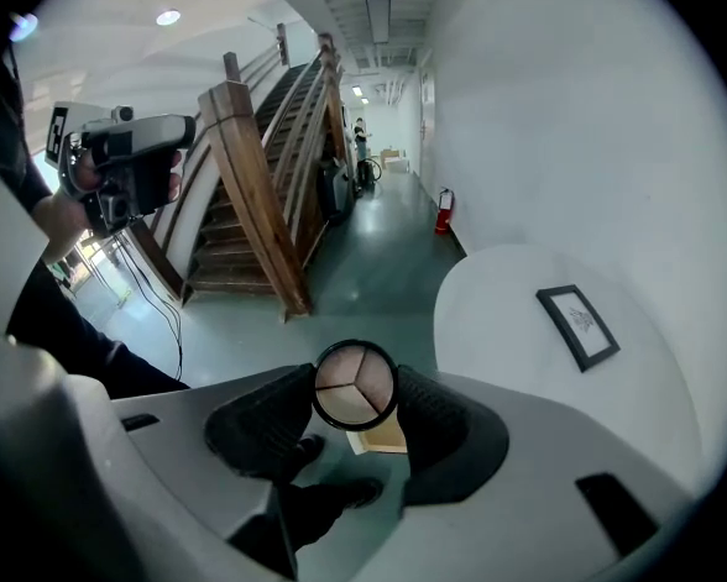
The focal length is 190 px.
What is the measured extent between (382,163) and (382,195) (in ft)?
6.353

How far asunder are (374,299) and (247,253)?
111.2cm

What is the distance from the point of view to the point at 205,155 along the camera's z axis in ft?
4.464

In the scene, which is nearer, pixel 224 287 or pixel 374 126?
pixel 224 287

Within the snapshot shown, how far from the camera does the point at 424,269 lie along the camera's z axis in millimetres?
1447

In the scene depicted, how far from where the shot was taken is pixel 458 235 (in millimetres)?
1547

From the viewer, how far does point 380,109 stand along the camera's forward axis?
303.0cm

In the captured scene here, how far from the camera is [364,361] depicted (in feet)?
0.312

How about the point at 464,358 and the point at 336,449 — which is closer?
the point at 464,358

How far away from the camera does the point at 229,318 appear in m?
1.256

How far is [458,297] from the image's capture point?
0.291m

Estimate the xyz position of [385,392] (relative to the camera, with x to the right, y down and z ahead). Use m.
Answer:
(0.011, 0.051, 0.089)

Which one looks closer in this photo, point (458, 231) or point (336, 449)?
point (336, 449)

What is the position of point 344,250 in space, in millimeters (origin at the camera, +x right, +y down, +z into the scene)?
(-183, -391, 1742)

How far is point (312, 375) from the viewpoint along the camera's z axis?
0.092 m

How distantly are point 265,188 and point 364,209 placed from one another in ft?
6.188

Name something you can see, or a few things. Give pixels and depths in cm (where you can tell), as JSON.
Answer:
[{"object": "wooden staircase", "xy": [259, 177], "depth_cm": 63.7}, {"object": "round black makeup compact", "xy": [354, 387], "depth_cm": 8.9}, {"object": "drawer", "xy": [381, 441]}]

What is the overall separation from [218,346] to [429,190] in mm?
3122
